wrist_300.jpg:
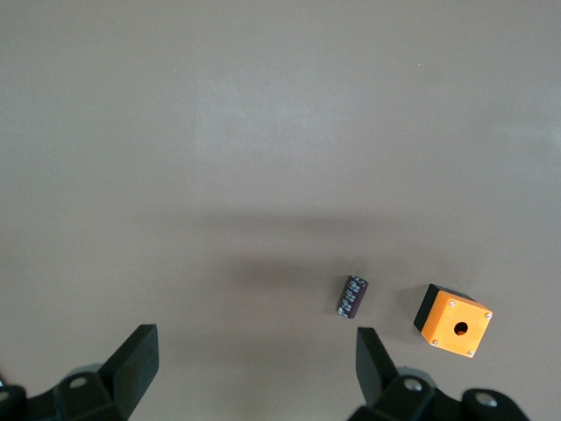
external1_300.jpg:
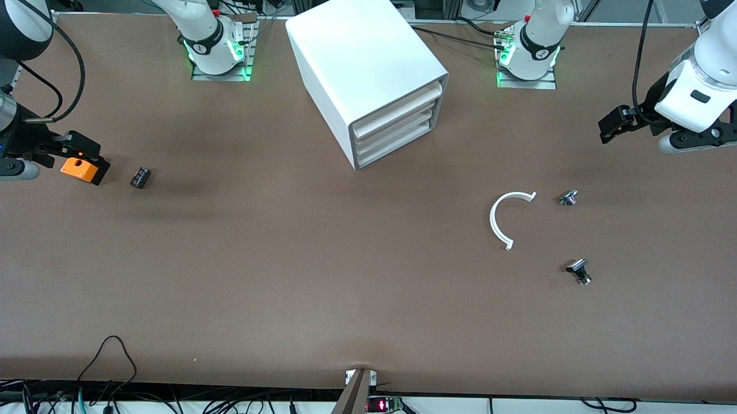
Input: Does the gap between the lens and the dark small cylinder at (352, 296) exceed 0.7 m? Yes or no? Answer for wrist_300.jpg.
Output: no
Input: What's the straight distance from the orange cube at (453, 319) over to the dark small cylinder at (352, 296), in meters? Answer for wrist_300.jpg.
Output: 0.149 m
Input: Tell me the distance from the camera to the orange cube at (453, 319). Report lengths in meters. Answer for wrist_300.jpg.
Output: 0.497 m
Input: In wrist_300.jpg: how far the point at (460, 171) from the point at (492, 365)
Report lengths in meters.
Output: 0.340 m
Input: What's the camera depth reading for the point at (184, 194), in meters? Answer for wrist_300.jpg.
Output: 0.521 m
